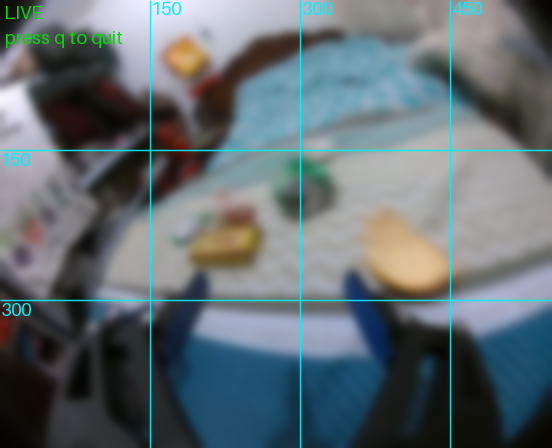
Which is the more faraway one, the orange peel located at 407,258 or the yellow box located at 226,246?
The yellow box.
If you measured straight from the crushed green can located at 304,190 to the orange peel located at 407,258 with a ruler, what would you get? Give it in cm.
16.1 cm.
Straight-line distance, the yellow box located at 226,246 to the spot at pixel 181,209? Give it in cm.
32.5 cm.
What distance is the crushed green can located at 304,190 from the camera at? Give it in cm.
27.9 cm.
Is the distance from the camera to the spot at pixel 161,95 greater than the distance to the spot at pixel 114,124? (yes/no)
Yes.
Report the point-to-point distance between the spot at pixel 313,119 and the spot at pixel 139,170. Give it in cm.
156.7 cm.
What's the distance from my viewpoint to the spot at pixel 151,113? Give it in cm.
158.1 cm.
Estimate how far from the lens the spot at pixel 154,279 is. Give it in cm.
37.7 cm.
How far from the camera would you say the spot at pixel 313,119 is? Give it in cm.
63.8 cm.
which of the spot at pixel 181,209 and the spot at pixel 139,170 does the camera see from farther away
The spot at pixel 139,170.
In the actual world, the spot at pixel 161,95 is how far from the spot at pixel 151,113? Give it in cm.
31.5 cm.
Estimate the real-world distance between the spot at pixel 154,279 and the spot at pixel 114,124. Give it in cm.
164.4 cm.
